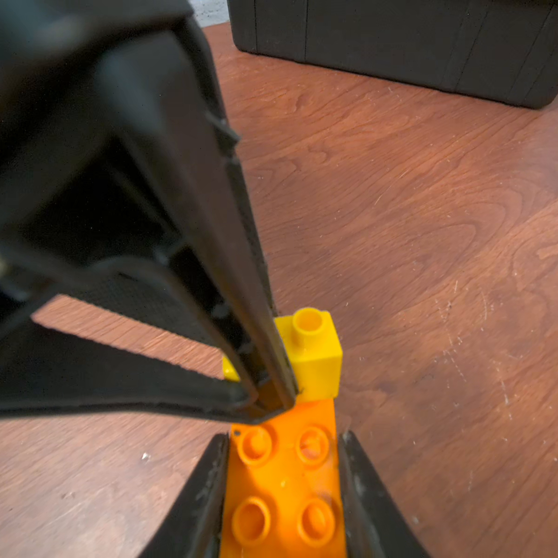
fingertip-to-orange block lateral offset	left: 0.1 cm
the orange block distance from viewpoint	7.9 cm
